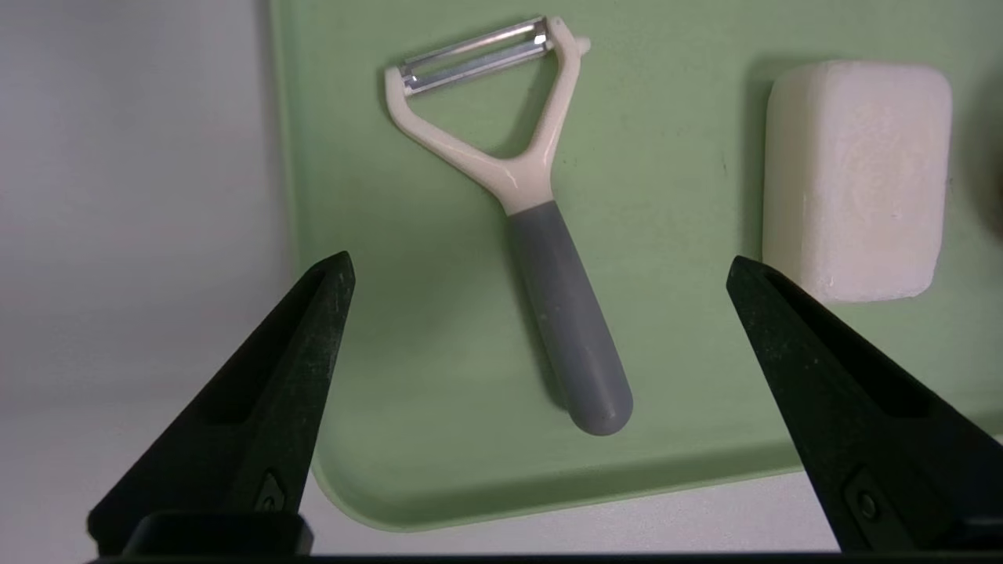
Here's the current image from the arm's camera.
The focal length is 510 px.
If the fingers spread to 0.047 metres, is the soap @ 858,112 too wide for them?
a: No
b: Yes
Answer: b
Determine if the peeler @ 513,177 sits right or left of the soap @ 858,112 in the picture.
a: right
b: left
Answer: b
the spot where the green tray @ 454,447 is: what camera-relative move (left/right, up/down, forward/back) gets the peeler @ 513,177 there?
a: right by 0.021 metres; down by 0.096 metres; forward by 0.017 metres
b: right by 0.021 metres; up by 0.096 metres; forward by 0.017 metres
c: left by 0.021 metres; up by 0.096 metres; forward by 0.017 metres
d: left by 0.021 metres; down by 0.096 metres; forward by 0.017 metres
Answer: d
